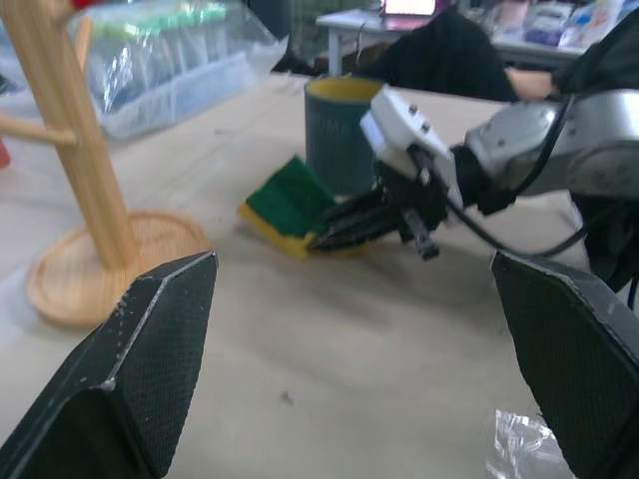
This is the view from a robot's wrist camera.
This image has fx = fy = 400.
the point at (x=344, y=368) camera depth - 22cm
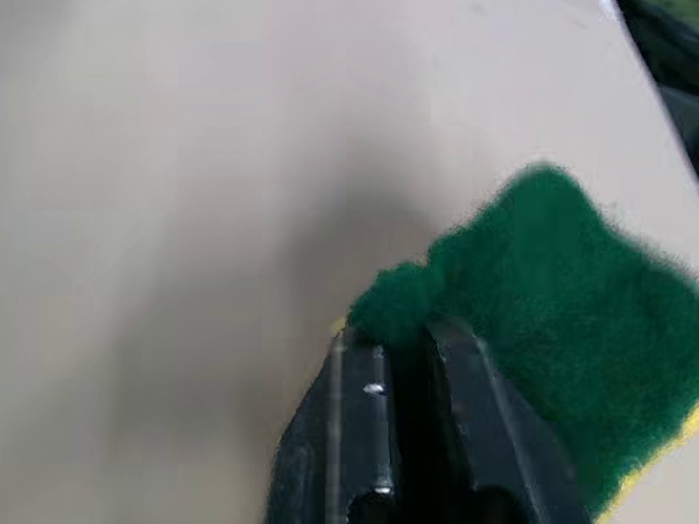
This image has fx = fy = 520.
the point at (x=84, y=432) camera depth - 10cm
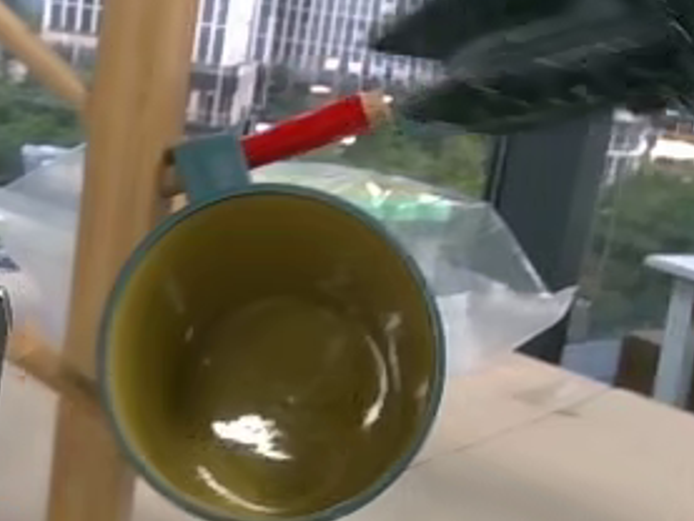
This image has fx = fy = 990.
the point at (x=113, y=31) camera depth - 24cm
